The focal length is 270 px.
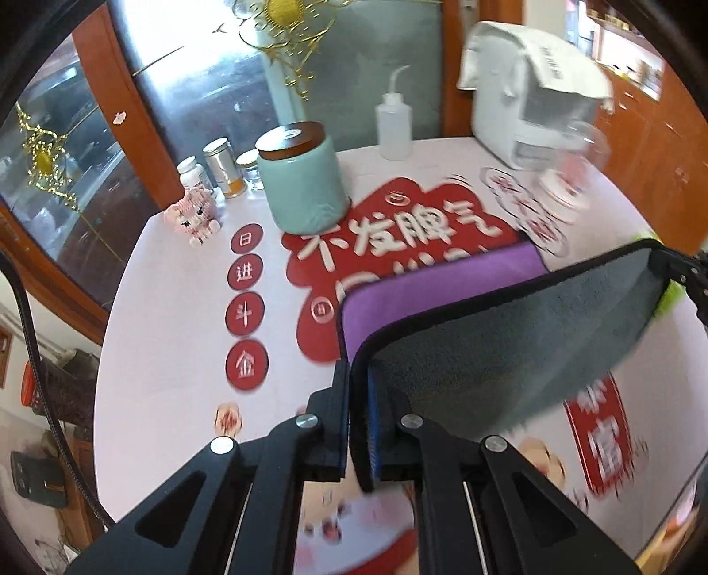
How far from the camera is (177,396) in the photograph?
0.882 ft

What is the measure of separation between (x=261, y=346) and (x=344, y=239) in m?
0.18

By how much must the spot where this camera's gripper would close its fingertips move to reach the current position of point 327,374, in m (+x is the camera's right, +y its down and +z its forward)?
(-0.025, 0.041, 0.140)

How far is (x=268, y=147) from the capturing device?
0.899ft

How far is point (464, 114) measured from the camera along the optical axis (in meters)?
0.47

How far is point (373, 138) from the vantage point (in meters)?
0.53

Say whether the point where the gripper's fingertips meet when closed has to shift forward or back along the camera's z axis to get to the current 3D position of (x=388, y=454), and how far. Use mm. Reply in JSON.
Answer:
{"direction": "back", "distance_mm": 63}

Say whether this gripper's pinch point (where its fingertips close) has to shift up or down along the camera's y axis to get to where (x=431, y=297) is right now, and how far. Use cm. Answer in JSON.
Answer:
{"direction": "up", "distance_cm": 3.8}

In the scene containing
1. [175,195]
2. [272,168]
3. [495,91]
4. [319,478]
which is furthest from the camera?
[175,195]

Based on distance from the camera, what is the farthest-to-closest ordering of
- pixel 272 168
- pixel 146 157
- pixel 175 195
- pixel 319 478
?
1. pixel 175 195
2. pixel 146 157
3. pixel 272 168
4. pixel 319 478

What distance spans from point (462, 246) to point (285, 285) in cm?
23.6

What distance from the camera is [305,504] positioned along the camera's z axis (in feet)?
0.66

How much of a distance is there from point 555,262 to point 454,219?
0.17 meters

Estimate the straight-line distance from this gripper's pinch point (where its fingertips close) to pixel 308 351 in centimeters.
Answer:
16.3

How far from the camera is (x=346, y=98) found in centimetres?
44.1

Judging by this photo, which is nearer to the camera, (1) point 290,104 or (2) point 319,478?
(2) point 319,478

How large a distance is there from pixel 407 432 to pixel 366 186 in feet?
1.37

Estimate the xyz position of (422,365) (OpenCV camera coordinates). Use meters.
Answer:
(0.036, 0.034, 0.133)

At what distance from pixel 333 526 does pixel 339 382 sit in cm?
19.5

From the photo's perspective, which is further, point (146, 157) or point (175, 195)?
point (175, 195)

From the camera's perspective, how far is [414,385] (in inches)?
5.20

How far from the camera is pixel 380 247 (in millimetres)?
349

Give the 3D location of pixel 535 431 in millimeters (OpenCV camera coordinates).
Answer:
(186, 134, 205)

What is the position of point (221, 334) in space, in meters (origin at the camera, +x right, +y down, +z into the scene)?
(-0.161, 0.043, 0.309)

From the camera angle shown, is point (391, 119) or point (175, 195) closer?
point (391, 119)

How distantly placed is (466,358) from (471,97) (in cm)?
58.6

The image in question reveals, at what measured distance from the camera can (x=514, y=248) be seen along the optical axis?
31.8 cm
